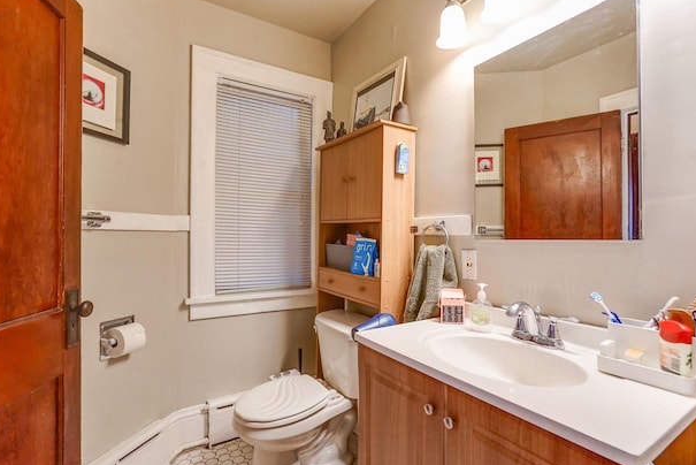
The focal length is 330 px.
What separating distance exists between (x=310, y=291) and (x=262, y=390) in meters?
0.75

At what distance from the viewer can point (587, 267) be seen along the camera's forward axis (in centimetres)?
99

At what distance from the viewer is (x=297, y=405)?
1424 mm

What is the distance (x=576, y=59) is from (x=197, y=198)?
1785mm

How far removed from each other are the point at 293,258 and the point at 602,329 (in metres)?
1.65

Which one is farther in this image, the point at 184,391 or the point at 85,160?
the point at 184,391

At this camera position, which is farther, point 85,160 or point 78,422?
point 85,160

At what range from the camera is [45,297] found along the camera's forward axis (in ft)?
2.64

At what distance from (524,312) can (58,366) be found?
129 cm

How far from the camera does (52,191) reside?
83 centimetres

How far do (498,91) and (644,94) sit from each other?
0.46m

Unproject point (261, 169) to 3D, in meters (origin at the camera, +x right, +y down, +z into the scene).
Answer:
(-0.53, -0.39, 2.07)

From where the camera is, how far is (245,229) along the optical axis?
2.02 meters

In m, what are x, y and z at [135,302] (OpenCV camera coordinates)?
(-0.99, 0.33, 1.56)

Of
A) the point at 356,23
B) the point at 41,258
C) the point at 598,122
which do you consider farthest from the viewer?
the point at 356,23

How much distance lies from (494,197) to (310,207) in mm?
1270

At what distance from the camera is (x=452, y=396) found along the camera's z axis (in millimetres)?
782

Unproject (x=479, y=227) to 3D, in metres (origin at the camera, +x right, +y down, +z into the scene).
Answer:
(0.51, -0.02, 1.29)

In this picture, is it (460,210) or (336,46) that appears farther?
(336,46)

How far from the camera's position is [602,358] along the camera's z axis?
78cm

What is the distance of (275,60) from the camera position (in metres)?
2.12

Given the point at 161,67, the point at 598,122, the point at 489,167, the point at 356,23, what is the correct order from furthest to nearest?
the point at 356,23 > the point at 161,67 > the point at 489,167 > the point at 598,122

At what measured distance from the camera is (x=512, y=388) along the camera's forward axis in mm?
689
